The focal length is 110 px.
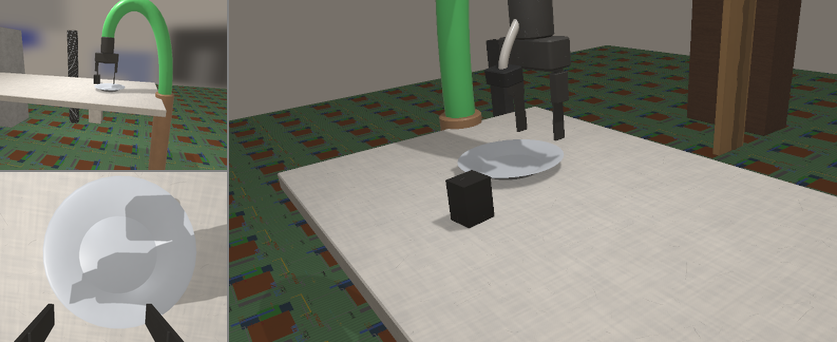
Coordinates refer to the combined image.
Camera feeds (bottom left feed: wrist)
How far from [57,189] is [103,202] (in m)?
0.06

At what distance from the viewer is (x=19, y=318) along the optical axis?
14.2cm

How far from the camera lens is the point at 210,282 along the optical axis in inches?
6.25

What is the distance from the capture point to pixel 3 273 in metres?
0.14

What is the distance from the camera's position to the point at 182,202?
0.14 m

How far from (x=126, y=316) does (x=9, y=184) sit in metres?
0.22

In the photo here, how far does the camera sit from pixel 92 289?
0.459 ft

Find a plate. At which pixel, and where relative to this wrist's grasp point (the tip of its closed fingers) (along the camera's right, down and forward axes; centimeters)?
(119, 251), offset (1.9, -6.0, 3.9)

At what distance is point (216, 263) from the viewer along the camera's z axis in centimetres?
15.7

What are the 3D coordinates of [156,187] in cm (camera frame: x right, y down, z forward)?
(4.6, -7.4, 12.3)

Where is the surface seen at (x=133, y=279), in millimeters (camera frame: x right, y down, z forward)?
(25, 29, 145)

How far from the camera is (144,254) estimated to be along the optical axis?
0.14 m

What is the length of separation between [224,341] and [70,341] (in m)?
0.22

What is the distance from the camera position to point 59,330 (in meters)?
0.15
